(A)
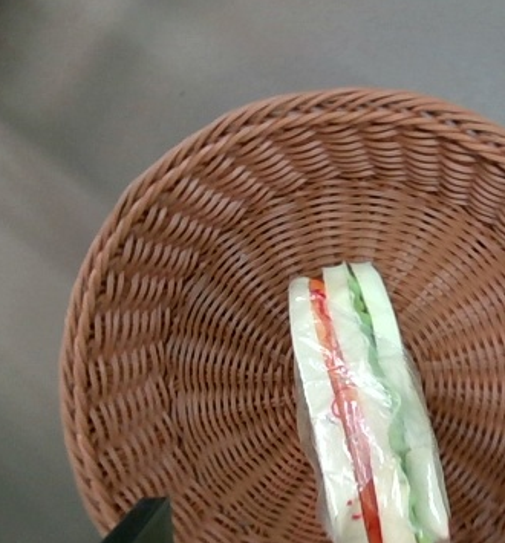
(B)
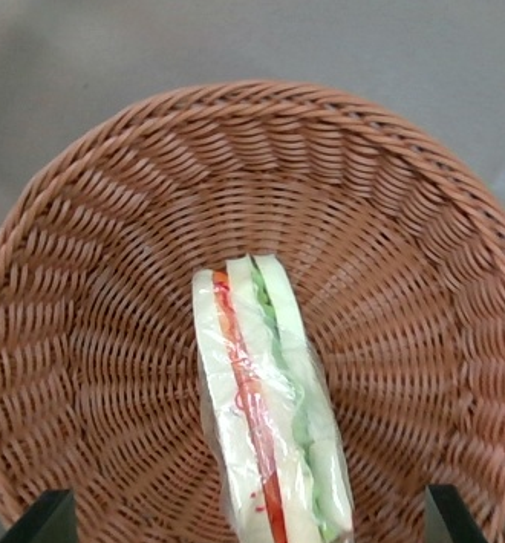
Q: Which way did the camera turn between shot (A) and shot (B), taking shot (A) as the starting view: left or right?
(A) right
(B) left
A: A
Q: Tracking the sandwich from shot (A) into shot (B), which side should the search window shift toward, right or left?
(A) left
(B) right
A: A
